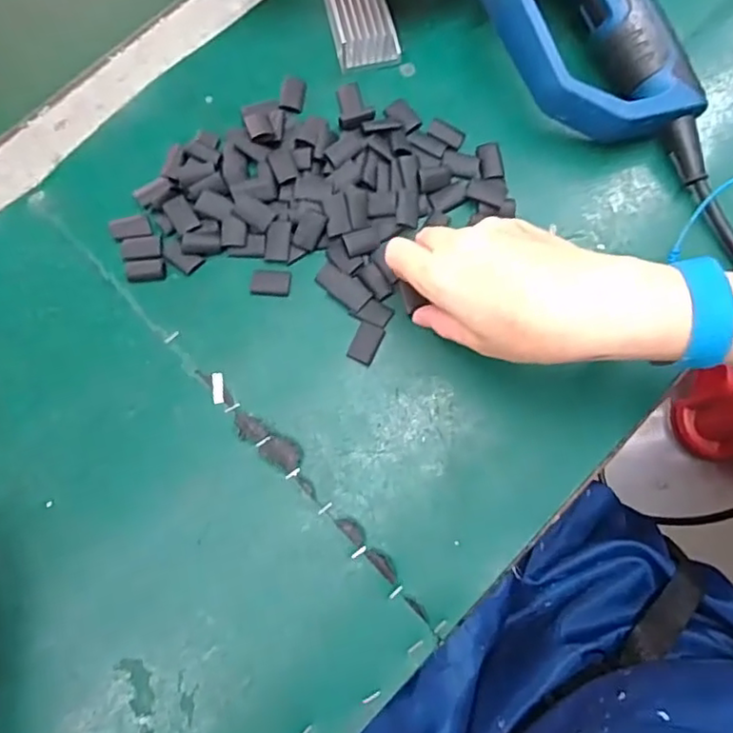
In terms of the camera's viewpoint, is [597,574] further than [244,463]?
Yes

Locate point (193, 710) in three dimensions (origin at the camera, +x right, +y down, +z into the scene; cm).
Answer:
(-9.5, 18.9, 33.7)

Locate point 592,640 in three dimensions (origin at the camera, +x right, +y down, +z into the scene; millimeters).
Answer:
(150, 181, 406)

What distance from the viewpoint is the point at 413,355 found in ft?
1.26

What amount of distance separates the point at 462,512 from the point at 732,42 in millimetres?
395

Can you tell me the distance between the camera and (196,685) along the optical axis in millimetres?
341

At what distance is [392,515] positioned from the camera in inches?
14.22

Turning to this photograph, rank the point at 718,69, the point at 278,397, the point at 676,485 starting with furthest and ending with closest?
1. the point at 676,485
2. the point at 718,69
3. the point at 278,397

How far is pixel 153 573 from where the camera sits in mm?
357

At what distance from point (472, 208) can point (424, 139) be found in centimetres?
6.1

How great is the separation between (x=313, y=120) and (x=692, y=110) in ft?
0.82

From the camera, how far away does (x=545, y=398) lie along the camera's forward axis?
37.3 cm

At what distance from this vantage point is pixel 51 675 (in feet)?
1.14

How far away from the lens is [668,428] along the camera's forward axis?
115.2 cm

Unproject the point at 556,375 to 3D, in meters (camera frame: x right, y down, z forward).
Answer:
(0.116, 0.006, 0.375)

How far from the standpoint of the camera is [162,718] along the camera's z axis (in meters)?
0.34

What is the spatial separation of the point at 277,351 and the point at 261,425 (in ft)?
0.15

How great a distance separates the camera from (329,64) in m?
0.44

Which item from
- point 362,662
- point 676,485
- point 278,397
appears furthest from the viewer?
point 676,485

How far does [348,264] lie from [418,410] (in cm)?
10.4

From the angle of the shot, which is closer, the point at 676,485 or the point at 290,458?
the point at 290,458

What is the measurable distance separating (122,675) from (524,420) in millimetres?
273

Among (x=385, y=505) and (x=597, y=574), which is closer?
(x=385, y=505)
